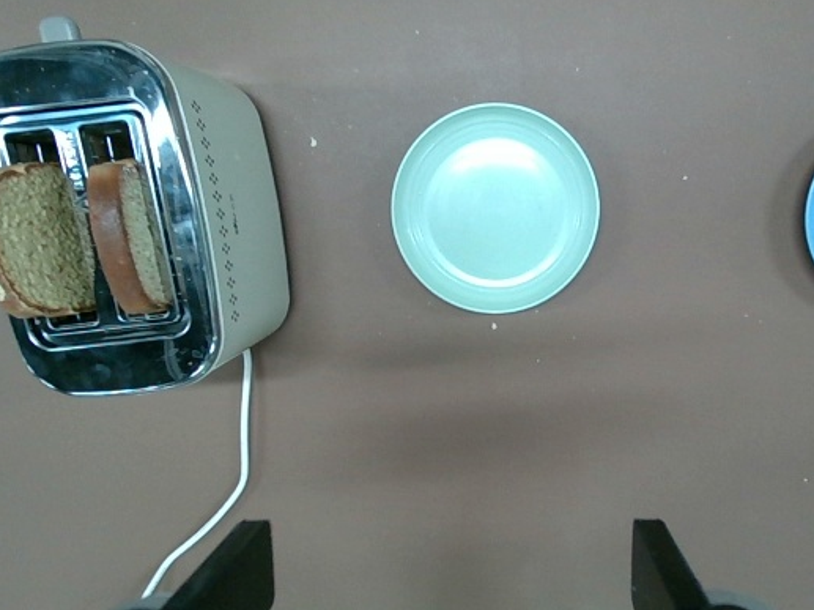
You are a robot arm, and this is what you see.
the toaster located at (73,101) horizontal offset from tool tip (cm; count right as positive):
-27.6
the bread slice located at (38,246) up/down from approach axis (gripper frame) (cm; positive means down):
-7.8
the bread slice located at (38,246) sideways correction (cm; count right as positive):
-30.2
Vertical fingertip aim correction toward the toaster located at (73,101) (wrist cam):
up
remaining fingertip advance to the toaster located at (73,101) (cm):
26.2
